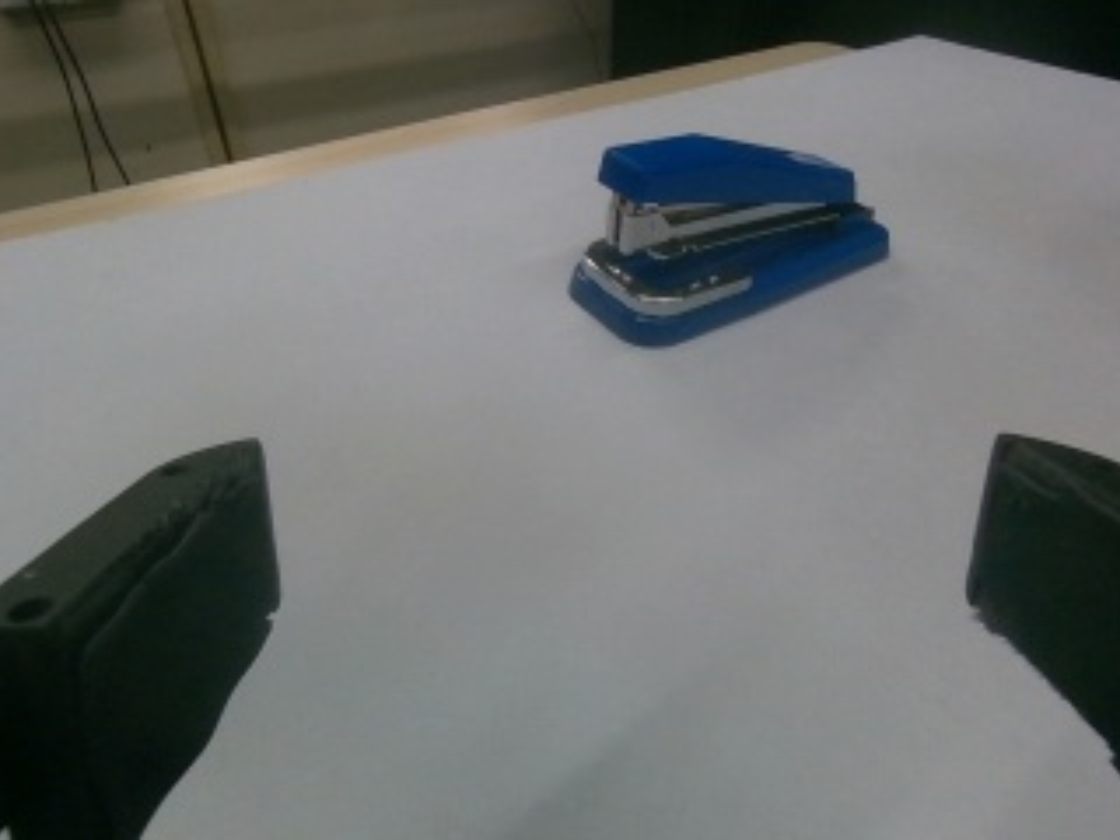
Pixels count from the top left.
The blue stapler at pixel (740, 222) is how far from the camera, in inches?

The blue stapler at pixel (740, 222) sits 11.3 inches from the camera.

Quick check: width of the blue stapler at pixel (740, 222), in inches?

A gripper closing on the blue stapler at pixel (740, 222) needs an opening of about 2.7 inches.

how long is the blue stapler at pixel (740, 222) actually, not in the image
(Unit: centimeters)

The overall length of the blue stapler at pixel (740, 222) works out to 11.4 centimeters.

